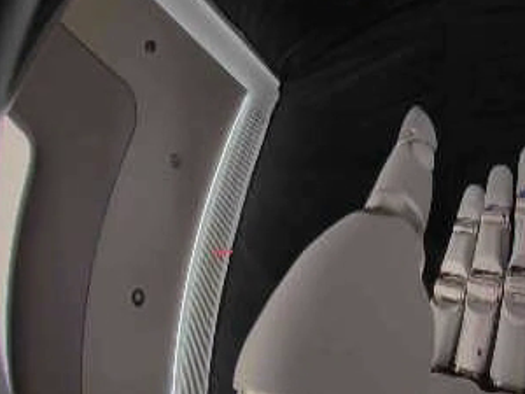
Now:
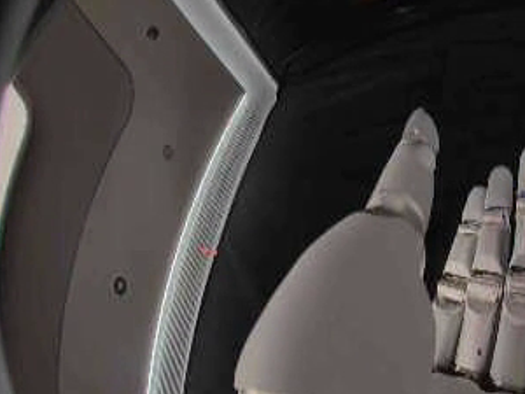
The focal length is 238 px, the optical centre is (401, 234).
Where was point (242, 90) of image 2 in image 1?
[244, 90]
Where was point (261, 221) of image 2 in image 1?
[273, 217]
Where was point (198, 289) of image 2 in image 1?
[215, 293]
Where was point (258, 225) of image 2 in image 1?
[270, 221]
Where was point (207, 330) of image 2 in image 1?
[226, 331]
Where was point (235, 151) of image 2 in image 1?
[242, 152]
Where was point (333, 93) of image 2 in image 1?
[336, 82]
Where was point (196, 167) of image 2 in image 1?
[205, 172]
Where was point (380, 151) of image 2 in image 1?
[387, 133]
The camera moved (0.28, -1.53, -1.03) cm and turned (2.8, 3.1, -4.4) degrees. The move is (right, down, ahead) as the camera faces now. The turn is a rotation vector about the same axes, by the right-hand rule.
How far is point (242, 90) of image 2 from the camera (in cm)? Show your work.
Match in image 1: (244, 90)
Lens distortion: too large to triangulate
Depth ≈ 136.9 cm
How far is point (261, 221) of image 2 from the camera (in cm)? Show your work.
Match in image 1: (273, 217)
Lens distortion: too large to triangulate
Depth ≈ 114.5 cm
